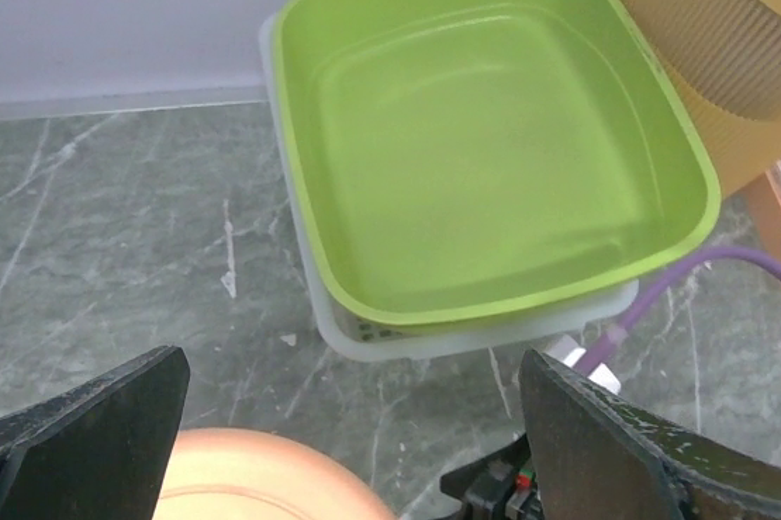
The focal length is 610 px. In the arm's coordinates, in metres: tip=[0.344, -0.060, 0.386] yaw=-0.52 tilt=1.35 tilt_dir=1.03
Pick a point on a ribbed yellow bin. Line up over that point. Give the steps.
Ribbed yellow bin: pixel (777, 59)
Spot straight below the gripper: (326, 462)
Error right in the picture ≈ 0.286 m
Error up in the picture ≈ 0.269 m
Picture right, in the arm's axes = (cos(yaw), sin(yaw)) = (cos(-0.52), sin(-0.52)) = (0.868, -0.497)
Picture up, in the arm's axes = (-sin(yaw), cos(yaw)) = (0.497, 0.868)
Move = error right × picture right + error up × picture up = 0.286 × (0.868, -0.497) + 0.269 × (0.497, 0.868) = (0.382, 0.091) m
Goal = tip + move = (0.344, -0.060) + (0.382, 0.091) = (0.726, 0.031) m
Distance to move = √(0.382² + 0.091²) = 0.393 m
Lined up to begin with (within 0.02 m)? 0.393 ≥ 0.02, so no
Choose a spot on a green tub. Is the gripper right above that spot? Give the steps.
Green tub: pixel (503, 174)
Spot straight below the gripper: (326, 462)
Error right in the picture ≈ 0.144 m
Error up in the picture ≈ 0.272 m
Picture right, in the arm's axes = (cos(yaw), sin(yaw)) = (cos(-0.52), sin(-0.52)) = (0.868, -0.497)
Picture up, in the arm's axes = (-sin(yaw), cos(yaw)) = (0.497, 0.868)
Move = error right × picture right + error up × picture up = 0.144 × (0.868, -0.497) + 0.272 × (0.497, 0.868) = (0.260, 0.165) m
Goal = tip + move = (0.344, -0.060) + (0.260, 0.165) = (0.604, 0.105) m
Distance to move = √(0.260² + 0.165²) = 0.308 m
Lined up (within 0.02 m)? 0.308 ≥ 0.02, so no
